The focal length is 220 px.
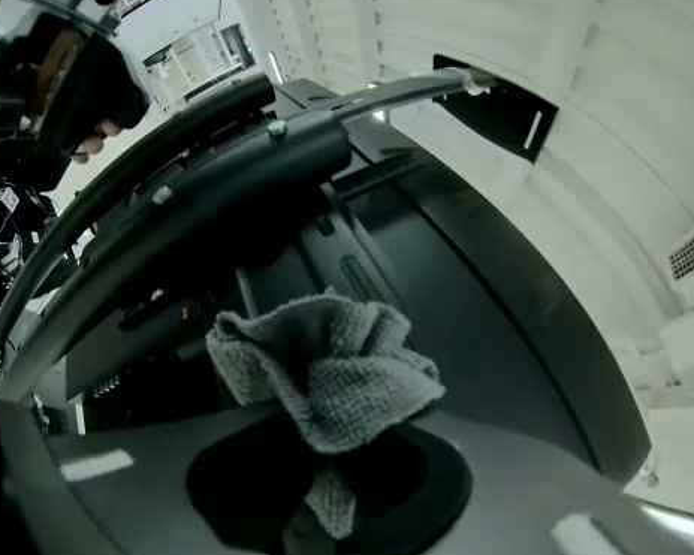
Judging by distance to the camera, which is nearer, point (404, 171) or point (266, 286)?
point (266, 286)

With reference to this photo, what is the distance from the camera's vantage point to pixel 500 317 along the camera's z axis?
0.195 metres

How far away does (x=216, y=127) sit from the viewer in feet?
0.806

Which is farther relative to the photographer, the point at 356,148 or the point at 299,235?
the point at 356,148

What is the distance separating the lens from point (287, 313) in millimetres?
90

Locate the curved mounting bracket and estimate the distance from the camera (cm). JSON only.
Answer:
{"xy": [232, 180], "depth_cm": 12.8}

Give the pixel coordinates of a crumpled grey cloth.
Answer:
(328, 376)

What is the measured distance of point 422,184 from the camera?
287 mm

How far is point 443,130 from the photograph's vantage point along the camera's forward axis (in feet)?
5.413

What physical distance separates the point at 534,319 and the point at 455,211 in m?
0.155

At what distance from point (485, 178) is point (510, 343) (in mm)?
1826

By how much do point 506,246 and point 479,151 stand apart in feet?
5.611

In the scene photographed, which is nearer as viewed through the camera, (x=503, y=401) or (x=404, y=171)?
(x=503, y=401)

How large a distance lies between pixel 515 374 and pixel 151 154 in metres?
0.488

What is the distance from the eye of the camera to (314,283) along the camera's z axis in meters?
0.144

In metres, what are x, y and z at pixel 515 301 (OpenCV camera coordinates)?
(0.175, 0.025, 0.205)

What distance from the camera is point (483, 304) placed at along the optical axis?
0.202 meters

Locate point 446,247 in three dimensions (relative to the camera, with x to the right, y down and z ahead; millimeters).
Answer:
(109, -33, 235)

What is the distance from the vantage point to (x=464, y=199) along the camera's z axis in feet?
0.914
